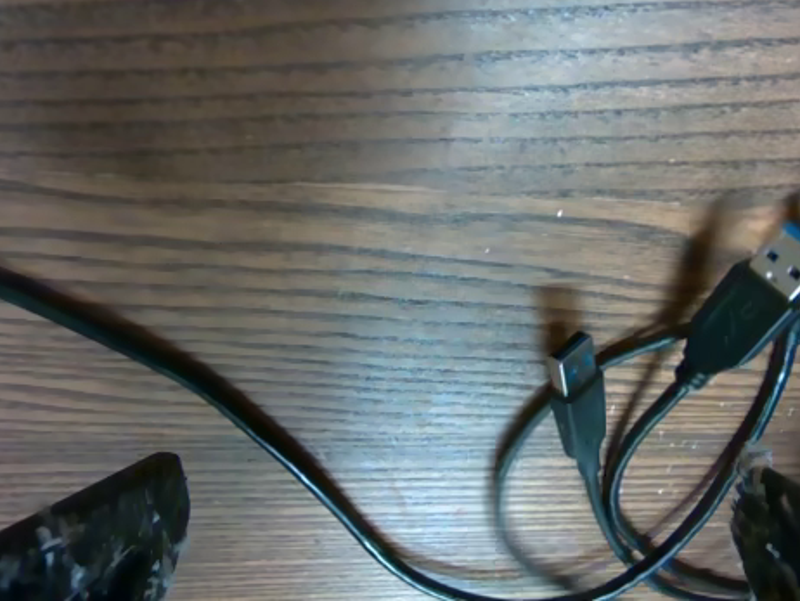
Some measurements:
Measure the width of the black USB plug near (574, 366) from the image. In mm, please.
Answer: 16 millimeters
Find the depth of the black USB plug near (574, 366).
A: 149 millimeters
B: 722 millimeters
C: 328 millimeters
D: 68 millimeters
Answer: A
